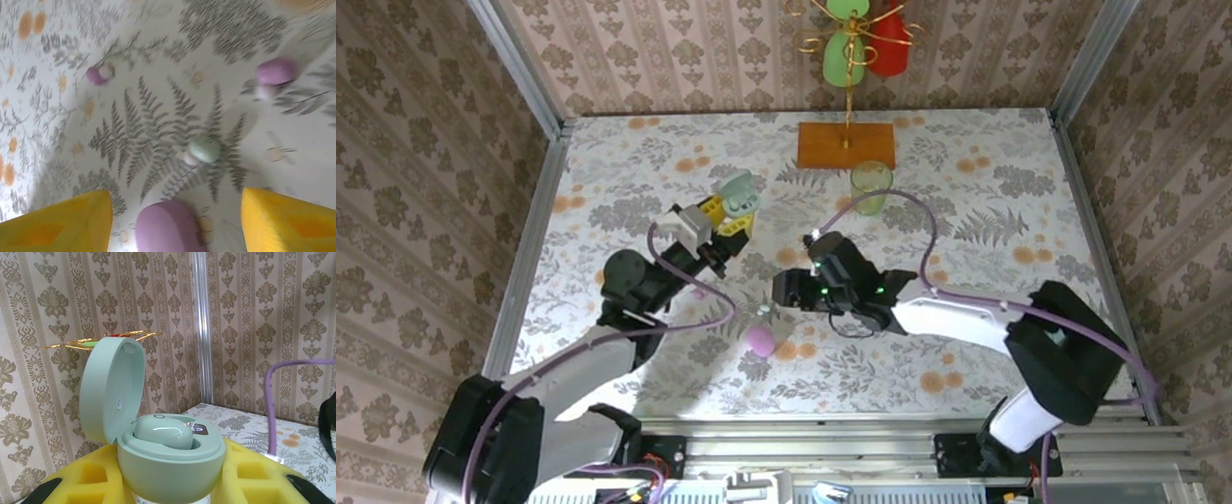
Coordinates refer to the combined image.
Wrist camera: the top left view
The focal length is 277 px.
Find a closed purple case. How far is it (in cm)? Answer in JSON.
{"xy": [168, 235], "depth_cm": 16.8}
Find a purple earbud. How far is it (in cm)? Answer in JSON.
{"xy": [276, 71], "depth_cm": 15.2}
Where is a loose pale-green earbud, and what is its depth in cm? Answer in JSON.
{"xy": [205, 148], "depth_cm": 17.5}
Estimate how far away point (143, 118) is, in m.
0.227
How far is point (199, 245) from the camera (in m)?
0.175
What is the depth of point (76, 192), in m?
0.272
